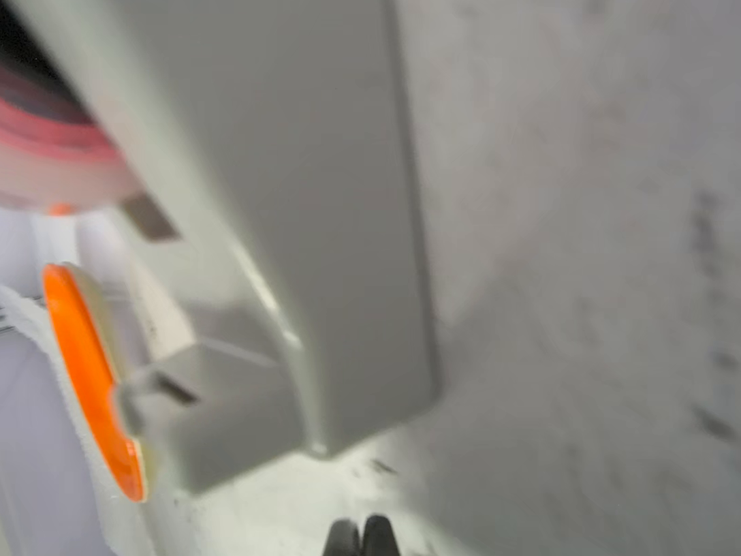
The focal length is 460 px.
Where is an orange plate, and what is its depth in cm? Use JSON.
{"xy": [58, 276], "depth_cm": 27.1}
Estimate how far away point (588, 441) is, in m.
0.061
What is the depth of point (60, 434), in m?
0.743
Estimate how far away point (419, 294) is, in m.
0.074
